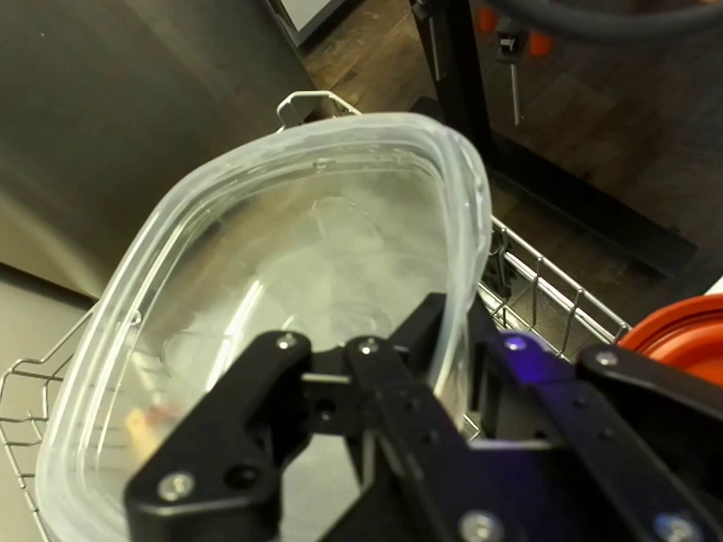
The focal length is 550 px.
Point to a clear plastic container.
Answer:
(312, 256)

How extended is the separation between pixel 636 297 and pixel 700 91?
533mm

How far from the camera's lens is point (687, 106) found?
1264mm

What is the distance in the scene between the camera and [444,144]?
0.184 meters

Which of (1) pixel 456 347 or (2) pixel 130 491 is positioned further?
(1) pixel 456 347

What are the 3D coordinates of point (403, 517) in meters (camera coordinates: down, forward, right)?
(0.037, 0.082, 0.006)

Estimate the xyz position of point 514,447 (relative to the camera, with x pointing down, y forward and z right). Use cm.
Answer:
(3.1, 9.9, 2.7)

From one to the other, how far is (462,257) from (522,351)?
39 mm

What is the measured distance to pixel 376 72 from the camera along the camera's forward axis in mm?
1659

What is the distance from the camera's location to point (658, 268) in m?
1.076

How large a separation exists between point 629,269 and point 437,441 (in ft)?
3.830

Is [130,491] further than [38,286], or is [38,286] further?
[38,286]

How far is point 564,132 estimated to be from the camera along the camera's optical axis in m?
1.347

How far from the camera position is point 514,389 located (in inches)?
4.72

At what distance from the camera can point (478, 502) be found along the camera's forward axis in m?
0.074

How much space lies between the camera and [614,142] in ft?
4.241

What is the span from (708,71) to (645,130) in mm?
193

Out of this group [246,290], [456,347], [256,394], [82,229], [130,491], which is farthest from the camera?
[82,229]
